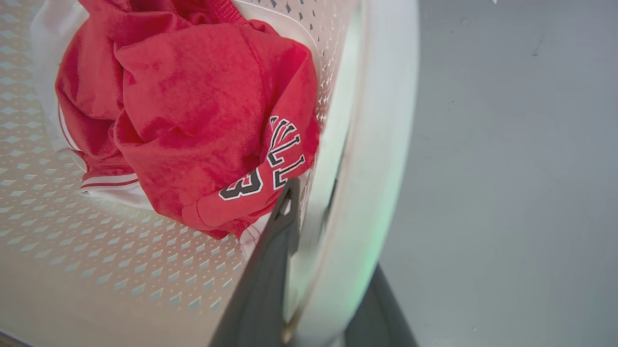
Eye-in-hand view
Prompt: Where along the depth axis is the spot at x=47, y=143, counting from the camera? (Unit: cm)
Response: About 20.4 cm from the camera.

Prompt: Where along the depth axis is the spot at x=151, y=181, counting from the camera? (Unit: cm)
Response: About 17.2 cm from the camera.

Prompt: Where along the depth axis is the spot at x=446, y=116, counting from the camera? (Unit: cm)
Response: About 20.6 cm from the camera.

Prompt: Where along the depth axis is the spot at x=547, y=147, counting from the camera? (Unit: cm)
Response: About 19.8 cm from the camera.

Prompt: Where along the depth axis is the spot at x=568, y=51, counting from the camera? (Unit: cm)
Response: About 18.3 cm from the camera.

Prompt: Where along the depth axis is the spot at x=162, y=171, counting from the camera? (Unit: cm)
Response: About 16.9 cm from the camera.

